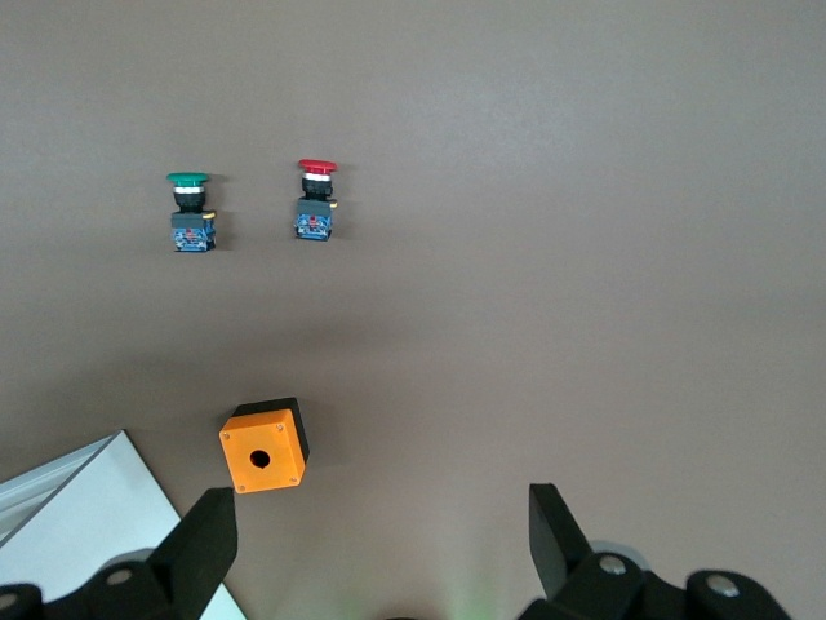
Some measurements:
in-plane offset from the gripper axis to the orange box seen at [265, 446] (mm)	146 to the left; 125 down
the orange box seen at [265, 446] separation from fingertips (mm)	405
